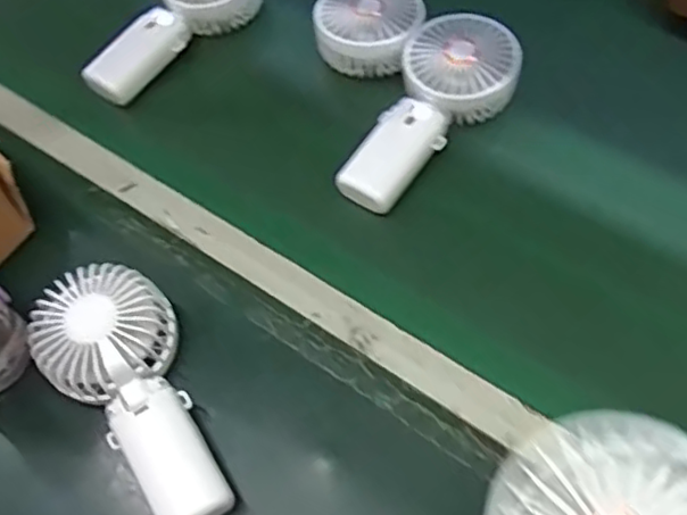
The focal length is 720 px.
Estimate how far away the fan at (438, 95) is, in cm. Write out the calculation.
Edge pixels: (487, 16), (382, 214)
True span ≈ 17.3 cm
Span in the image = √((487 - 382)² + (214 - 16)²) = 224 px
Depth = focal length · true span / span in the image = 720 · 17.3 / 224 = 55.6 cm
